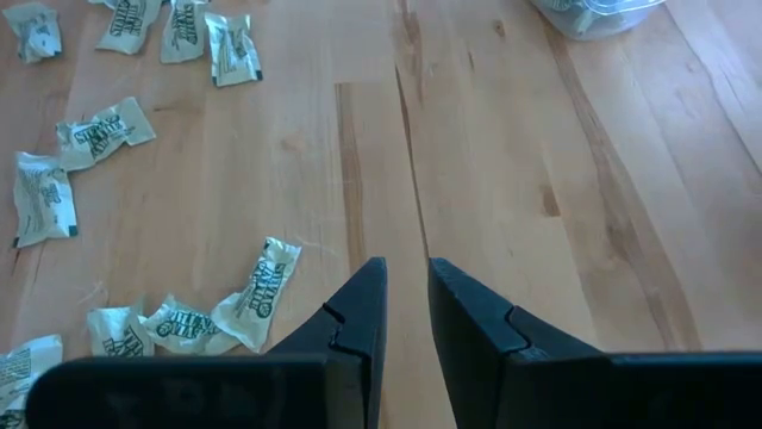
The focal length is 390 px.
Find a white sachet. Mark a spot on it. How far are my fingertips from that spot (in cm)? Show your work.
Where the fingertips would meet: at (415, 279), depth ≈ 10.9 cm
White sachet: at (242, 315), depth ≈ 19.7 cm
Forward = object depth - fingertip depth = 19.7 - 10.9 = 8.8 cm
Right of the fingertips ≈ -7.9 cm
Down from the fingertips ≈ 3.4 cm
Total distance = √(forward² + right² + down²) = √(8.8² + (-7.9)² + 3.4²) = 12.3 cm
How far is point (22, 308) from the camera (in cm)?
20.3
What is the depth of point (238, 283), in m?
0.21
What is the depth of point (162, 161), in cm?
23.9
